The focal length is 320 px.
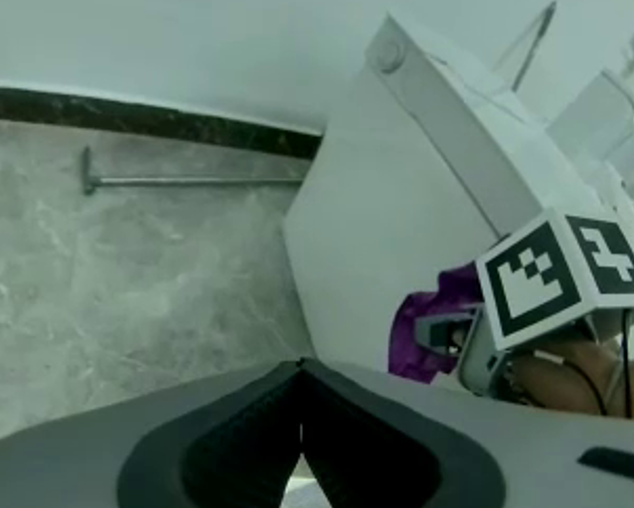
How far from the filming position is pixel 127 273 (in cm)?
52.2

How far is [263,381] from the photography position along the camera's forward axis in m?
0.099

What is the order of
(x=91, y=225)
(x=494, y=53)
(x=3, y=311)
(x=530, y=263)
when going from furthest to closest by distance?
(x=494, y=53) → (x=91, y=225) → (x=3, y=311) → (x=530, y=263)

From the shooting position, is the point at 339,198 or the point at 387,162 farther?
the point at 339,198

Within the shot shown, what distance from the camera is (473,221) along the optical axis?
1.090ft

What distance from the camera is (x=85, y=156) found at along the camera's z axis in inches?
22.25

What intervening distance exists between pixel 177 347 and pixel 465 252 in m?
0.463

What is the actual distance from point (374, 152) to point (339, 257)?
0.631 ft

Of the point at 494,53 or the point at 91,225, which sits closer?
the point at 91,225

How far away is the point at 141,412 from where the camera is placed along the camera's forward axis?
0.076m

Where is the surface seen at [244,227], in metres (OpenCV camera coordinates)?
(-0.165, -0.058, 0.710)

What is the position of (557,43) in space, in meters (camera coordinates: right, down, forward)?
(0.827, -0.666, 0.779)

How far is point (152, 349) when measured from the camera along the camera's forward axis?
0.486m

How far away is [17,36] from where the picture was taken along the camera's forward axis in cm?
37.2

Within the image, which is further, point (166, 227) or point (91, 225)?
point (166, 227)

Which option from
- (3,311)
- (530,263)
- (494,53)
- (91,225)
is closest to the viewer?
(530,263)

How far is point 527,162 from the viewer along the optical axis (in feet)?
1.043

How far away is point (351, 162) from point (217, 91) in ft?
1.361

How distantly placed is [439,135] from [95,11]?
64.6 cm

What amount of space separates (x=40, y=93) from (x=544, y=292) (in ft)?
2.880

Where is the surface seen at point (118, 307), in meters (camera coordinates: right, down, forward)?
(-0.336, 0.101, 0.488)

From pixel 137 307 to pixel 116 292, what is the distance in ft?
0.151

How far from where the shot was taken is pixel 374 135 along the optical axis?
1.461ft
